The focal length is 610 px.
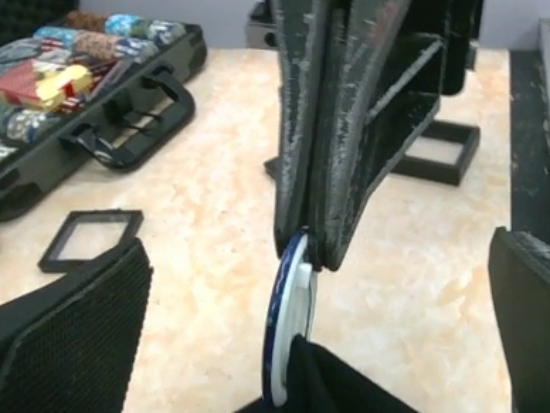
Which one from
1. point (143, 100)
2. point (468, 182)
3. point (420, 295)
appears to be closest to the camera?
point (420, 295)

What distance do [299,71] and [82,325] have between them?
0.076 m

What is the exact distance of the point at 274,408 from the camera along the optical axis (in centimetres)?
14.3

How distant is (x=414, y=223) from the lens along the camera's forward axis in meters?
0.505

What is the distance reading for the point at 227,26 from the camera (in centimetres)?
85.4

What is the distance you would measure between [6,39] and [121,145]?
0.273 m

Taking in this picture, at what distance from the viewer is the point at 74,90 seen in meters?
0.647

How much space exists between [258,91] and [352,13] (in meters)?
0.574

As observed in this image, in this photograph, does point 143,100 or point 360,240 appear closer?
point 360,240

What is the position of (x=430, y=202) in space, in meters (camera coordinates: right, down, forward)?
(0.134, -0.004, 0.520)

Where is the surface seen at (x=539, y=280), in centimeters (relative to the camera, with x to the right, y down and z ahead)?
(5.1, 1.4, 11.4)

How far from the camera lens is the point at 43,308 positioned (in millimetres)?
101

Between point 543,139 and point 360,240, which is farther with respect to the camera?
point 543,139

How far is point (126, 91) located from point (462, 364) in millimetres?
446

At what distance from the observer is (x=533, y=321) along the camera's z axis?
117 millimetres

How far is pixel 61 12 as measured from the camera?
2.719ft

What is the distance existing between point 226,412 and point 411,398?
11.9cm

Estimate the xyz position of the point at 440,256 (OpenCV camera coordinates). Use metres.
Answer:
(0.130, 0.039, 0.472)

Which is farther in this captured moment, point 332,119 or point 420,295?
point 420,295

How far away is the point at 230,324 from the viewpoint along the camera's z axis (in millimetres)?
458

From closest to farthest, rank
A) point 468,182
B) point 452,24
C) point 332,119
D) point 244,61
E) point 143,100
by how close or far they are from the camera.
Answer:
point 332,119 < point 452,24 < point 468,182 < point 143,100 < point 244,61

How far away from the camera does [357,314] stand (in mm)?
445

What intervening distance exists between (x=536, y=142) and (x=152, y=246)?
1.198 ft
